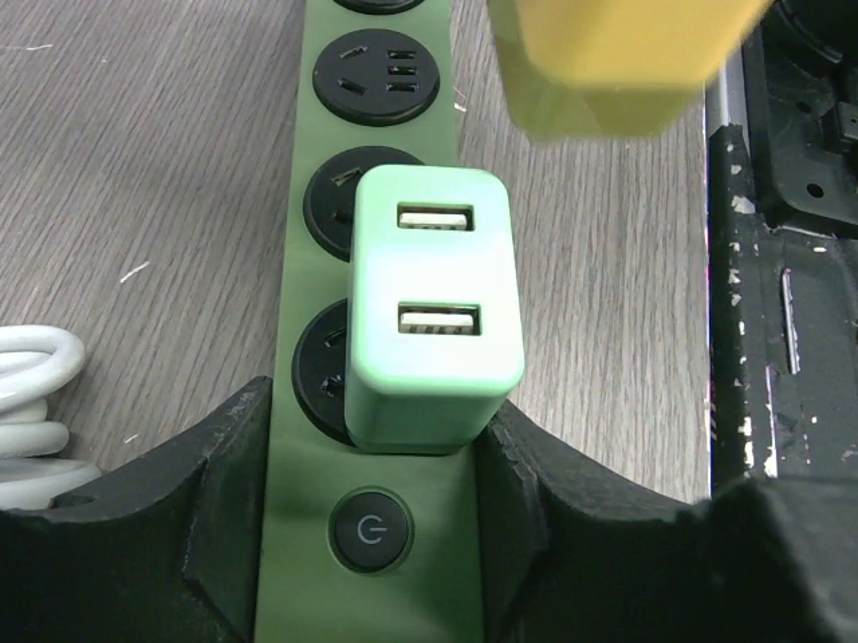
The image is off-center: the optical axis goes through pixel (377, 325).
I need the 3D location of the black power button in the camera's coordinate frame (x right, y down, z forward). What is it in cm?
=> (-0.1, 3.8, 11.2)
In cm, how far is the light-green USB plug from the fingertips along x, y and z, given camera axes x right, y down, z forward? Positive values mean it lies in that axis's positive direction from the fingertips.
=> (1.1, -1.5, -6.5)
